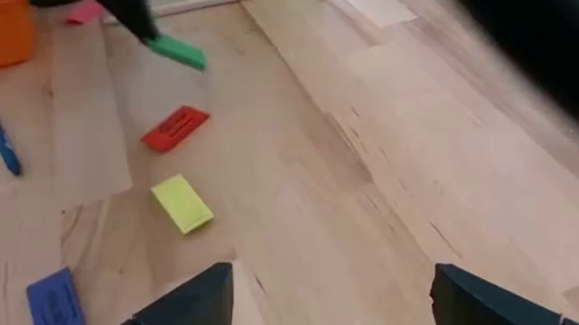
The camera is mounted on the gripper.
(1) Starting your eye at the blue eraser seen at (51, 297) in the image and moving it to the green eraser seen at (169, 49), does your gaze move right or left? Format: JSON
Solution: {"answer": "right"}
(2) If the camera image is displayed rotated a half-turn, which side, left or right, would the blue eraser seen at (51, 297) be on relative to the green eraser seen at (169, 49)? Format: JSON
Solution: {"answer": "right"}
